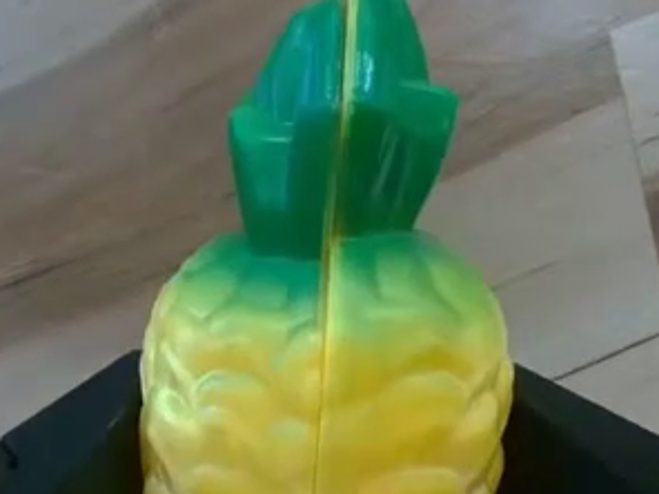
Measured in 3D, the distance from point 611,163 to point 101,223 is 7.6 cm.
From the viewpoint of this photo, the toy pineapple @ 323,410 is 7.5 cm away.
Straight-line distance, the toy pineapple @ 323,410 to point 237,70: 5.0 cm.
Measured point to point, point 197,343 and point 183,14 are 4.6 cm apart.
Seen from the camera, point 134,248 lies at a depth of 10.4 cm.
